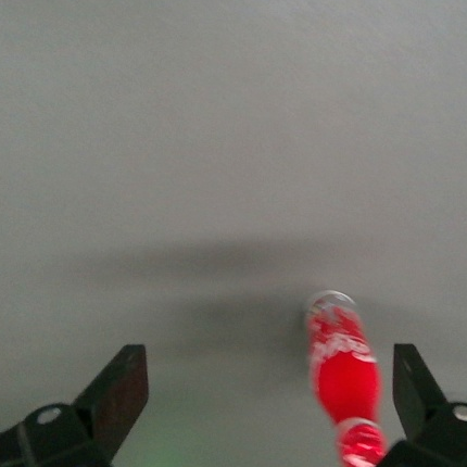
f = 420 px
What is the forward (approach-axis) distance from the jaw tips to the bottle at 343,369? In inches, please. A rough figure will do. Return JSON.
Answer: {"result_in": 5}
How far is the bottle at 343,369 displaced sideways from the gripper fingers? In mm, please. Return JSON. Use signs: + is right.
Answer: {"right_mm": 46}
